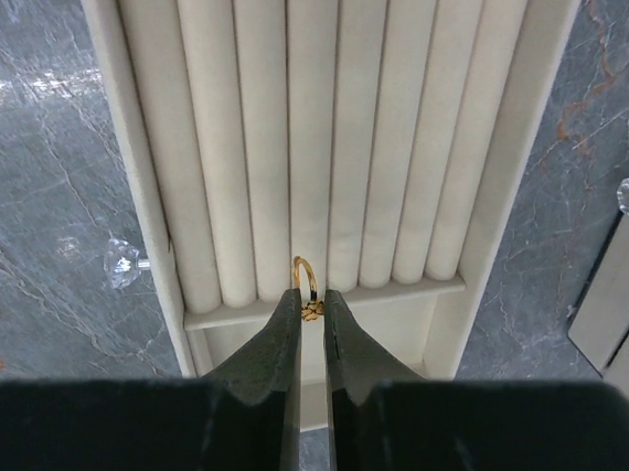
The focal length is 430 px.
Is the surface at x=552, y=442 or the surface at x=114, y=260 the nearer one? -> The surface at x=552, y=442 sits closer.
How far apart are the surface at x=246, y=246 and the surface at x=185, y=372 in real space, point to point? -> The distance is about 0.063 meters.
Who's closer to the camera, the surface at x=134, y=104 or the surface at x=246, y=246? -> That would be the surface at x=134, y=104.
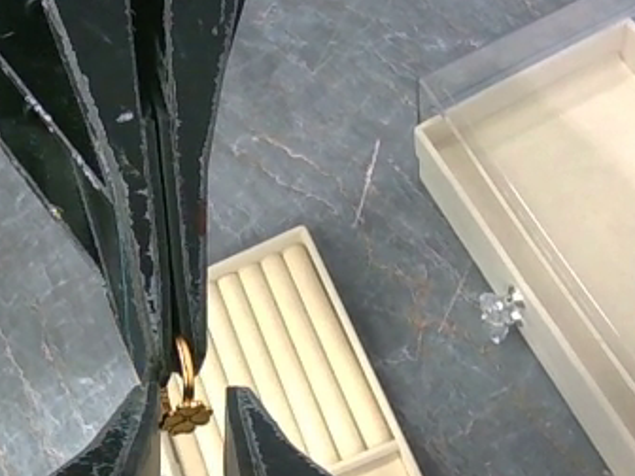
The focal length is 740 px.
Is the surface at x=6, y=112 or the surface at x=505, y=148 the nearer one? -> The surface at x=6, y=112 sits closer.
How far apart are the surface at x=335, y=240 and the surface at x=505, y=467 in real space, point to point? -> The distance is about 0.173 meters.
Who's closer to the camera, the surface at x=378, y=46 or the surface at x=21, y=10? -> That would be the surface at x=21, y=10.
